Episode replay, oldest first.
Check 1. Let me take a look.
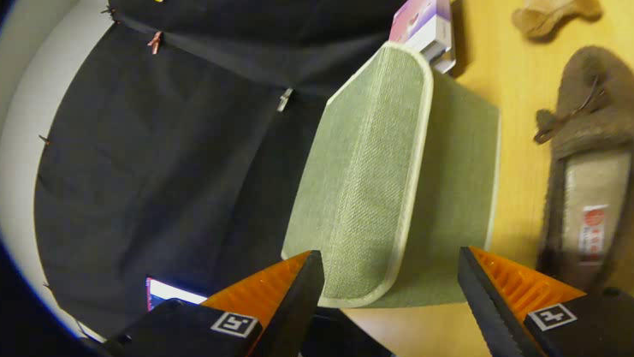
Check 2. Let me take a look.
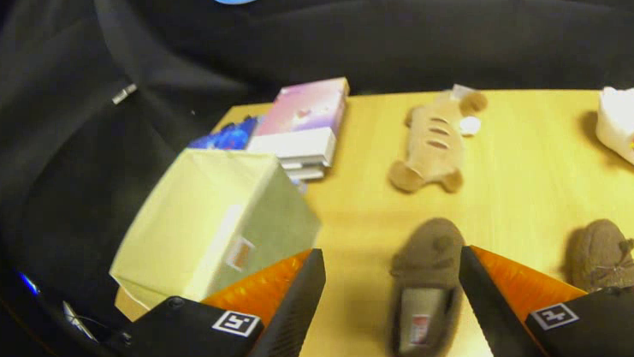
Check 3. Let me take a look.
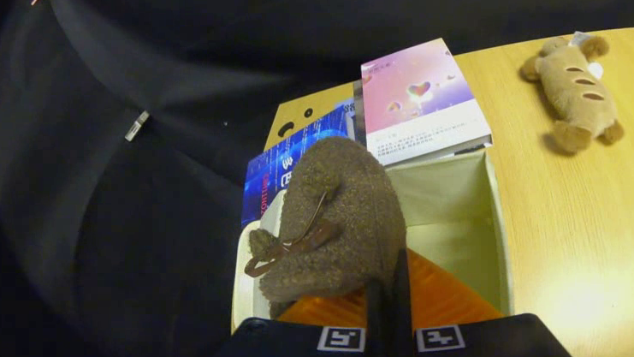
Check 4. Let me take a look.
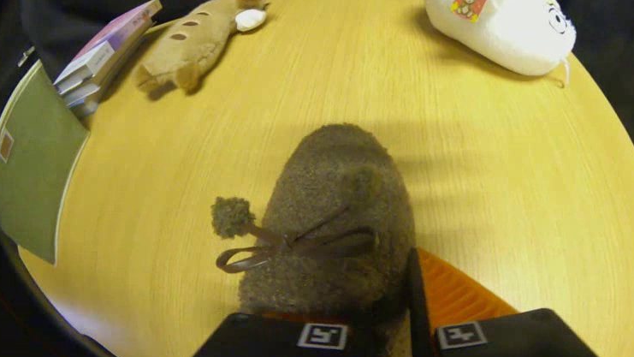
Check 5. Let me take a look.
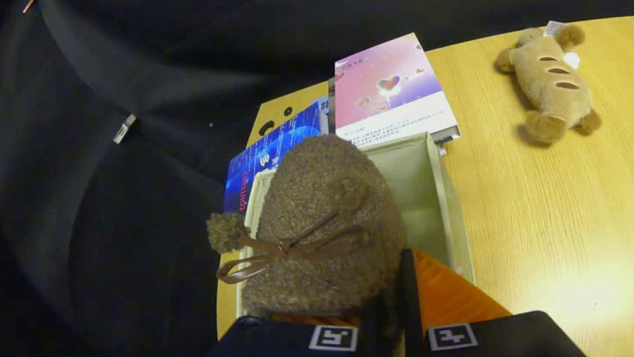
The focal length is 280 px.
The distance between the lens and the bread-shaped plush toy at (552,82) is 0.255 m.
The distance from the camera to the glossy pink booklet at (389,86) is 0.364 m.
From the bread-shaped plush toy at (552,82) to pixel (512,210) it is 0.211 m.
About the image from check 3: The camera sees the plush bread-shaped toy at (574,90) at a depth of 0.244 m.
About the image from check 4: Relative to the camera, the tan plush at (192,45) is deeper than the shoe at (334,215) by 0.163 m.
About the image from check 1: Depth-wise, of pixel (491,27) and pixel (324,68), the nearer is pixel (491,27).
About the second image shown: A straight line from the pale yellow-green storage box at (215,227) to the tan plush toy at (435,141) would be 0.427 m long.
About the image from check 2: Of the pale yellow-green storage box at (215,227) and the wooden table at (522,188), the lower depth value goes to the wooden table.
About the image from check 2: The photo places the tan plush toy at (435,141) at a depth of 0.398 m.
